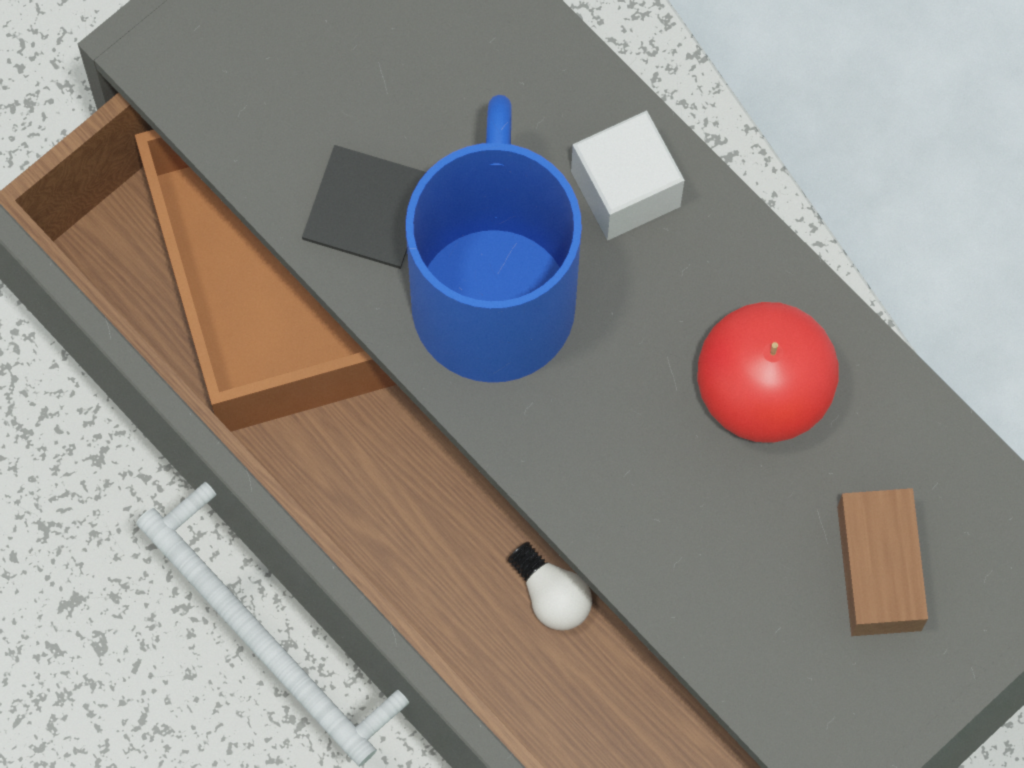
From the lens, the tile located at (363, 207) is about 1.49m away.
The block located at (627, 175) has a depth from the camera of 1.46m.
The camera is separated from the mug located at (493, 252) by 1.49m.
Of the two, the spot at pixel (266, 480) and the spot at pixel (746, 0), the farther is the spot at pixel (746, 0).
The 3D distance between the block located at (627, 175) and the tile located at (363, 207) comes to 0.12m.
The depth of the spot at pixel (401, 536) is 1.56m.
